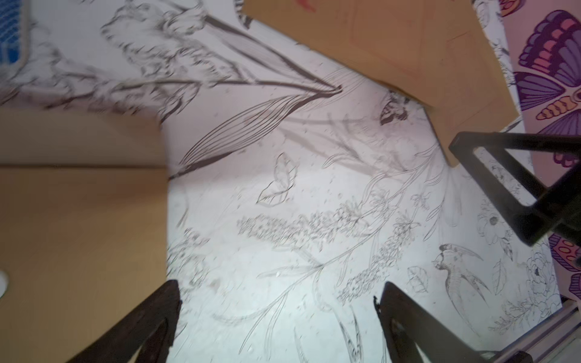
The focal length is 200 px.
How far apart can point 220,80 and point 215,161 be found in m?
0.087

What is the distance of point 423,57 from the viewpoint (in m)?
0.341

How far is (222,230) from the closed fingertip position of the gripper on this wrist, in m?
0.140

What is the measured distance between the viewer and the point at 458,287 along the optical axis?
329 mm

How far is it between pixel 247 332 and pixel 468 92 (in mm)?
504

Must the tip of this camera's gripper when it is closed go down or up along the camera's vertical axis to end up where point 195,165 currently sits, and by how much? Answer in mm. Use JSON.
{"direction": "up", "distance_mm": 63}

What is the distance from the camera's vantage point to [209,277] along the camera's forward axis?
21.2 cm

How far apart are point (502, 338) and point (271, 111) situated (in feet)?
1.719

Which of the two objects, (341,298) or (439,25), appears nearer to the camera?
(341,298)

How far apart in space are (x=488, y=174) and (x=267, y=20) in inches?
10.63

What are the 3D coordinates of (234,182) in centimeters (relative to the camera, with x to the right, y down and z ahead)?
(-5.1, 0.5, 22.8)

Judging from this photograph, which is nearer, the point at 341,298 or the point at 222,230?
the point at 222,230

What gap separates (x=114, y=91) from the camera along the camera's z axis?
0.648ft

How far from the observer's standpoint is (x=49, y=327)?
166mm

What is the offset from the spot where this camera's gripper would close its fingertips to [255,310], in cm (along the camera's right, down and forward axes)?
(-2.8, 8.6, 12.9)

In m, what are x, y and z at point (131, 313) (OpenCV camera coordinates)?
(-0.053, 0.045, 0.073)

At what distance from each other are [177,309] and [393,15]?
1.455 feet

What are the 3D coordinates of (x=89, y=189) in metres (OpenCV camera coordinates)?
(-0.170, 0.010, 0.181)

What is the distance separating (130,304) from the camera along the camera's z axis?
0.604 feet

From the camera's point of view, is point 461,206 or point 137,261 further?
point 461,206

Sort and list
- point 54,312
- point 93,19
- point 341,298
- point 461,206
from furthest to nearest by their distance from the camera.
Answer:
point 461,206, point 341,298, point 93,19, point 54,312

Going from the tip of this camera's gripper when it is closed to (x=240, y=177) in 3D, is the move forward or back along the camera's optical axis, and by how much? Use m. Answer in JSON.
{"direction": "forward", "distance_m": 0.135}

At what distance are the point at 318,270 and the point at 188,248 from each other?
15.2 centimetres

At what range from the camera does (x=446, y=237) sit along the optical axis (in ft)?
1.083

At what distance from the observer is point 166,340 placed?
8.4 cm

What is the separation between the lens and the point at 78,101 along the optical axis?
7.38 inches

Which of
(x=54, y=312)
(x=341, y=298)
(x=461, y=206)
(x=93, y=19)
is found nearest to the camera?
(x=54, y=312)
